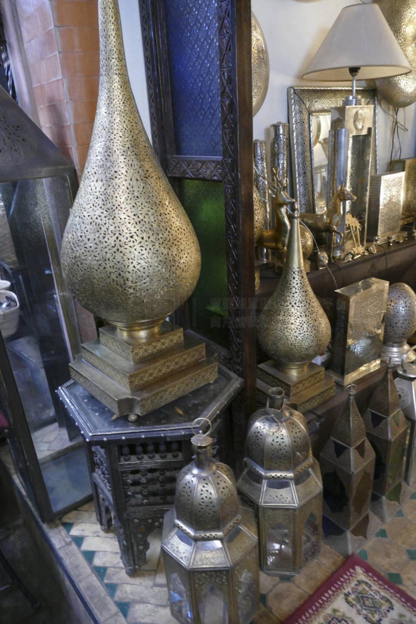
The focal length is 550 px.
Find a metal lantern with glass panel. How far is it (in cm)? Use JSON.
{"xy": [283, 486], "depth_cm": 125.3}
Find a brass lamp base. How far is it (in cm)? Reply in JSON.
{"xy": [141, 369], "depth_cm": 120.1}
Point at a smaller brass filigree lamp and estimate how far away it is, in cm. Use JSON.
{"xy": [294, 334], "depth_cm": 142.2}
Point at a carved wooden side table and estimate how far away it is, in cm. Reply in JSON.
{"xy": [143, 456], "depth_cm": 127.5}
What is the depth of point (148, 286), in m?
1.128
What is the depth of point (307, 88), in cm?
193.5
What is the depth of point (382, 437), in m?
1.520
